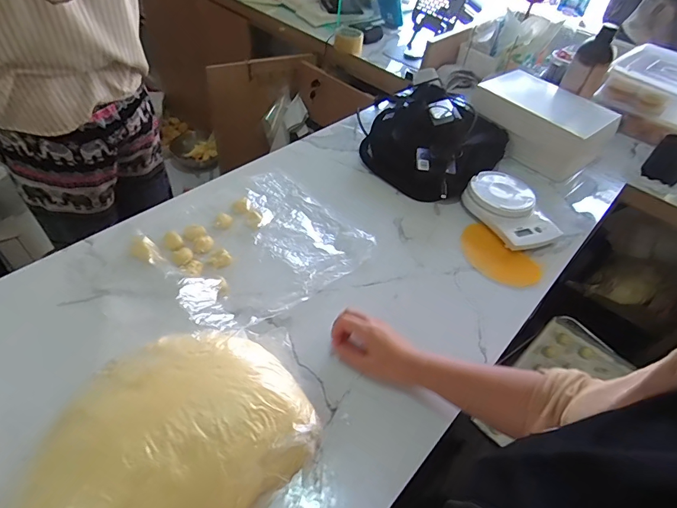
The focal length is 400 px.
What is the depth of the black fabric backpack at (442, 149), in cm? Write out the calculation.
Edge pixels: (360, 143), (507, 143)
Actual span ≈ 32.1 cm
Span in pixels = 507 − 360 = 147 px
Distance = focal length × actual span / span in pixels = 400 × 32.1 / 147 = 87.3 cm
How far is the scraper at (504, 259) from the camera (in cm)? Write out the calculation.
Edge pixels: (462, 233), (536, 284)
Actual span ≈ 15.9 cm
Span in pixels = √((536 − 462)² + (284 − 233)²) = 90 px
Distance = focal length × actual span / span in pixels = 400 × 15.9 / 90 = 70.7 cm
